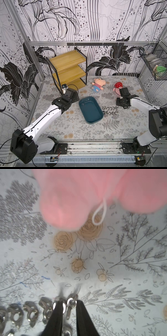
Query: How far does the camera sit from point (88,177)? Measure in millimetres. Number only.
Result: 58
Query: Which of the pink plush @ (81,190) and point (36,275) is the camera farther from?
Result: point (36,275)
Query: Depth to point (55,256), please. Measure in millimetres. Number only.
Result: 134
